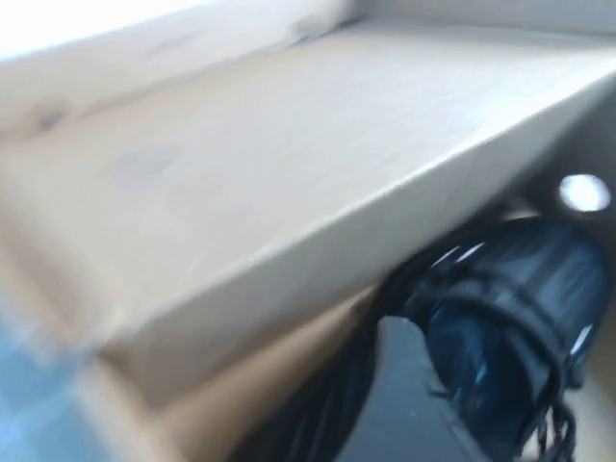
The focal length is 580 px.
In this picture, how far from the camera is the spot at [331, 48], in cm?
38.4cm
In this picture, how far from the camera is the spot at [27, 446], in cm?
26.1cm
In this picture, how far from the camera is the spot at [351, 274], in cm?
28.4cm
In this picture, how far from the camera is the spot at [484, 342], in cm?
27.5cm
